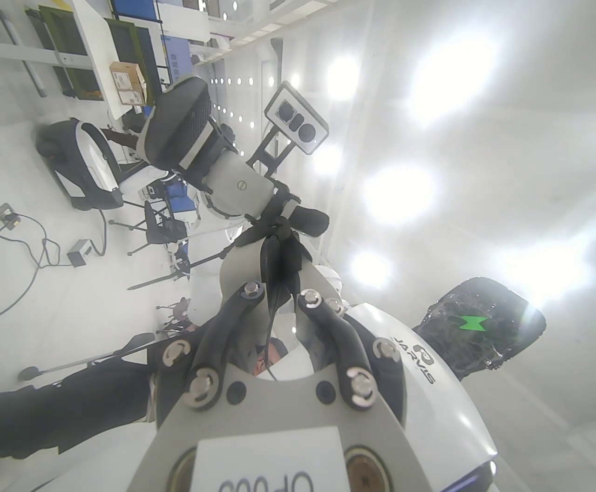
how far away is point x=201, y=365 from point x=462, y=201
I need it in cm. 332.0 cm.
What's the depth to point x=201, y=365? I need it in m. 0.066 m.
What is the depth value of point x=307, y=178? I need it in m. 5.235 m.
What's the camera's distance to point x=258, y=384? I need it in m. 0.064 m.
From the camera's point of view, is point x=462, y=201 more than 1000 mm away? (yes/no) Yes.
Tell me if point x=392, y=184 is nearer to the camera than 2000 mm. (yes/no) No.
